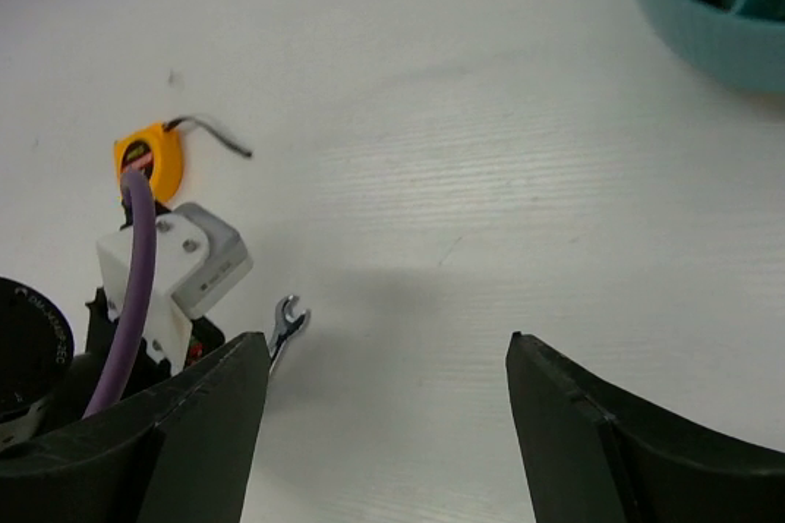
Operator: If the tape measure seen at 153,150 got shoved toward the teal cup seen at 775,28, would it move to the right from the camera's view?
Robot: yes
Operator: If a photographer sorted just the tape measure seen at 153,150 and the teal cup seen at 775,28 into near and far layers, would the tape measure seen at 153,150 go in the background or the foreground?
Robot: the background
